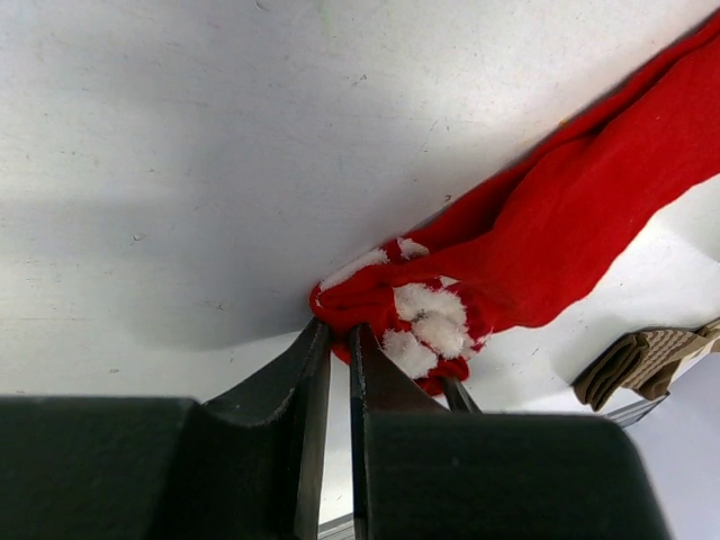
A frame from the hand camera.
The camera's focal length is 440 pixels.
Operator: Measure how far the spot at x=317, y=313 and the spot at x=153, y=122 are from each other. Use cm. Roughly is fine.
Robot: 8 cm.
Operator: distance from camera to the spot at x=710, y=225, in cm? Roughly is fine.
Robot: 26 cm.
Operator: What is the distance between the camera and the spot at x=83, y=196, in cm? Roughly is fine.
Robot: 9 cm.
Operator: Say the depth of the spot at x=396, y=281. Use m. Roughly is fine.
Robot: 0.14 m.
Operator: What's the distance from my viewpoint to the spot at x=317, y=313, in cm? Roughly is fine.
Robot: 14 cm.
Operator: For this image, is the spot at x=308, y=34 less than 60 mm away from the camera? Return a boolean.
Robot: False
